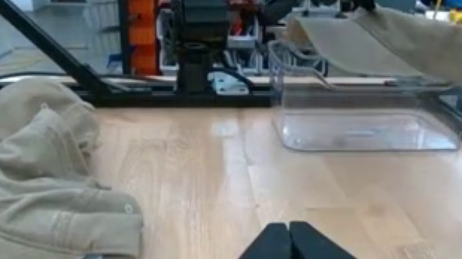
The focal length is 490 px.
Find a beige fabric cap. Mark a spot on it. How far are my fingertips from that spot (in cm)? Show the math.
Where the fingertips would meet: pixel (286, 242), depth ≈ 10.9 cm
Beige fabric cap: pixel (386, 42), depth ≈ 53.7 cm
Forward = object depth - fingertip depth = 53.7 - 10.9 = 42.8 cm
Right of the fingertips ≈ 15.3 cm
Down from the fingertips ≈ -14.9 cm
Distance = √(forward² + right² + down²) = √(42.8² + 15.3² + (-14.9)²) = 47.8 cm
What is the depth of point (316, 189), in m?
0.496
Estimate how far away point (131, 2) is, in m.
2.410
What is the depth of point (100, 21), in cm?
253.4
